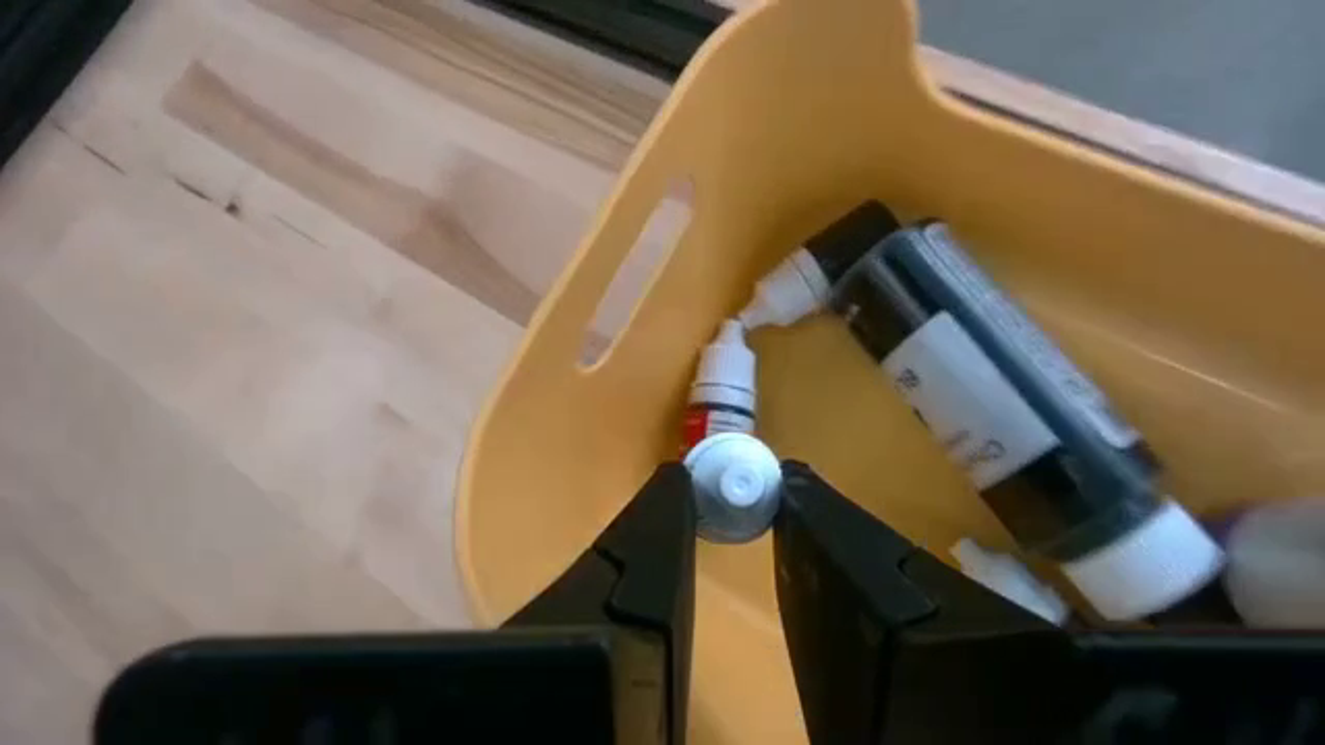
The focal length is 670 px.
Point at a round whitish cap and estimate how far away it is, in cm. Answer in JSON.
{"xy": [1162, 561], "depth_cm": 13.4}
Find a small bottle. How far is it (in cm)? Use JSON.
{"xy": [793, 290], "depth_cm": 17.7}
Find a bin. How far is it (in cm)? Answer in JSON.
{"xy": [1166, 278], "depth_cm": 15.1}
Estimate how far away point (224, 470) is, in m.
0.222
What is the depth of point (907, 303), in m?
0.154
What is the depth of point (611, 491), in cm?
16.5
